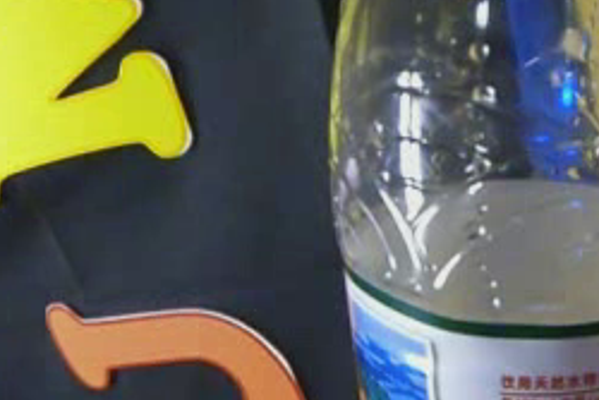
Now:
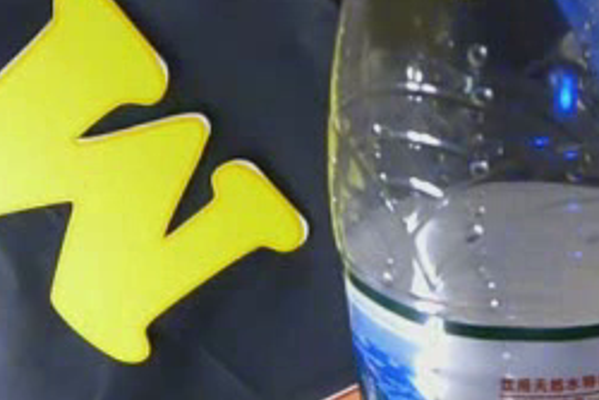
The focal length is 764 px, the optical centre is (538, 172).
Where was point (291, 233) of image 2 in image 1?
[174, 140]
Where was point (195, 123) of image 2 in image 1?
[129, 3]
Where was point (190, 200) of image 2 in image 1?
[94, 73]
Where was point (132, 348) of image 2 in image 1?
out of view
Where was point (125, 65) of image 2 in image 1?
out of view
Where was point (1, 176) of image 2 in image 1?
out of view
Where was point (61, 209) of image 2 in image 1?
out of view
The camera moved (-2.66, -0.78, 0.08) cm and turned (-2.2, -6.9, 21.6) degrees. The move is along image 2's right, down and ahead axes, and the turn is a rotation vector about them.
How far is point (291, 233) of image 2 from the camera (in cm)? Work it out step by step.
Same point in image 1: (174, 140)
Lens distortion: too large to triangulate
Depth by eye: about 64.2 cm
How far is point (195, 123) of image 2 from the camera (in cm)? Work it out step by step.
Same point in image 1: (129, 3)
Lens distortion: too large to triangulate
Depth by eye: about 59.7 cm
